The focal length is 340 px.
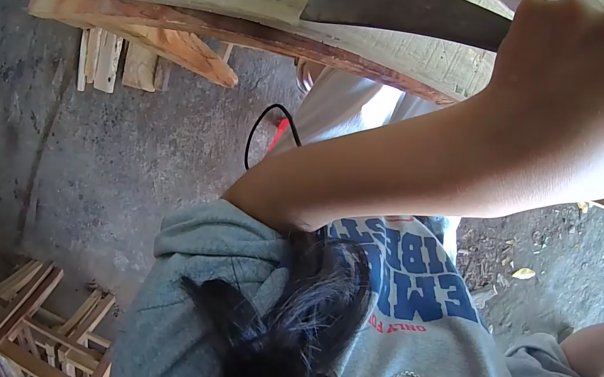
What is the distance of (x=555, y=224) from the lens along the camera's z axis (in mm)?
1135

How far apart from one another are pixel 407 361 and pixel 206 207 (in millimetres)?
179

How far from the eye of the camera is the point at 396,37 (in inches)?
7.41

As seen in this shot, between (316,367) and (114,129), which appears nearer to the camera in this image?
(316,367)

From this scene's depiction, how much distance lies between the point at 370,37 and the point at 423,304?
218 millimetres

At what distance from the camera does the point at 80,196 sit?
1.105 m

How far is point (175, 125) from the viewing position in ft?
3.553

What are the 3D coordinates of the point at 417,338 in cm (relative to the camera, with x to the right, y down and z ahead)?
(8.6, 11.1, 22.1)

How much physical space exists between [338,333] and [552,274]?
147.2 cm

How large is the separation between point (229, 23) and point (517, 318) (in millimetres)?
1583

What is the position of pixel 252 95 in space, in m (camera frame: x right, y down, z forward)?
(-0.164, -0.311, 1.075)

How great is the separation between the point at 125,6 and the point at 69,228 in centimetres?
128.4

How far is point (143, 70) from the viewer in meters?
0.992

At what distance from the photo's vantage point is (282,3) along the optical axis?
0.183 m

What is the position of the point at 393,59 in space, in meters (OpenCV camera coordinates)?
(0.056, -0.081, 0.191)

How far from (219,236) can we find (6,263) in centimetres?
176.6

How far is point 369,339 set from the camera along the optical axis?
0.216 meters

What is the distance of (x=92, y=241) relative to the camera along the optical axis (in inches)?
44.89

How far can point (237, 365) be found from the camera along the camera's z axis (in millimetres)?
154
